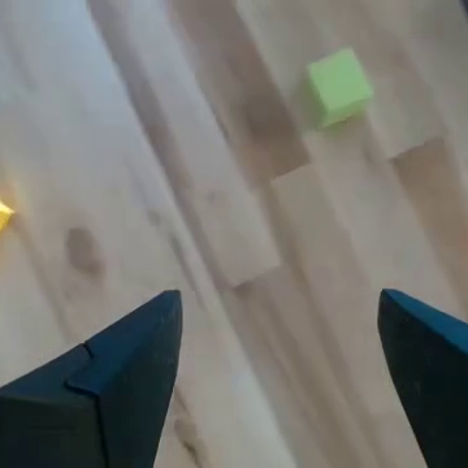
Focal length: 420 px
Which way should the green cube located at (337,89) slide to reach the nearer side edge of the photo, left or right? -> right
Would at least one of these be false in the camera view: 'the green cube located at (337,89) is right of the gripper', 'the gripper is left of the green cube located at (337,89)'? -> no
